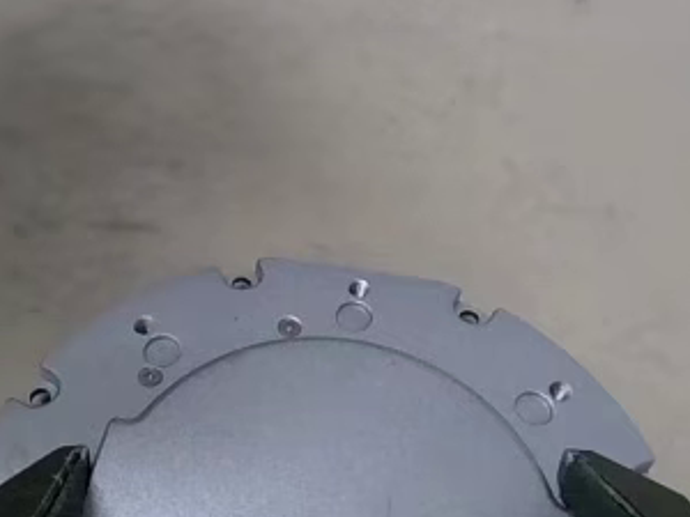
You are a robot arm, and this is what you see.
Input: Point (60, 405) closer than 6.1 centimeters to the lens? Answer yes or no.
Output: No
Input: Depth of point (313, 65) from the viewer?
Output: 18.3 centimeters
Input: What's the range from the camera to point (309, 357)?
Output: 10.9 centimeters
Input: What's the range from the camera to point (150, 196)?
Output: 15.8 centimeters
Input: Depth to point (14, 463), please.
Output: 9.9 centimeters
